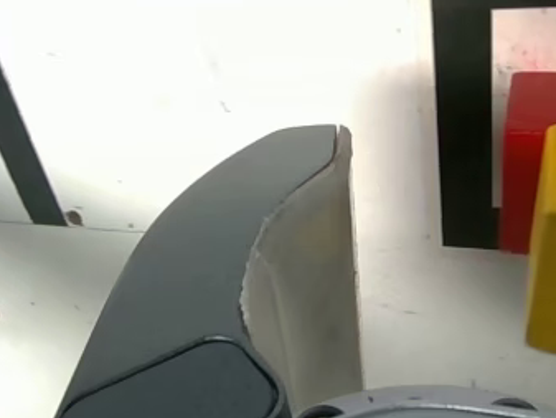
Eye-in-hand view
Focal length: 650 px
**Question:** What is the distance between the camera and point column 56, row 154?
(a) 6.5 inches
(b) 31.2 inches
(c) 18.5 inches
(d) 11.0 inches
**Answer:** d

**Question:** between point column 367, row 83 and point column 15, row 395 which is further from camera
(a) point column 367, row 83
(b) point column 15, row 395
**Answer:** b

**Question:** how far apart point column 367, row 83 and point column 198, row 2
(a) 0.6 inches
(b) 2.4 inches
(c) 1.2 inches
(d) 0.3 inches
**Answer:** b

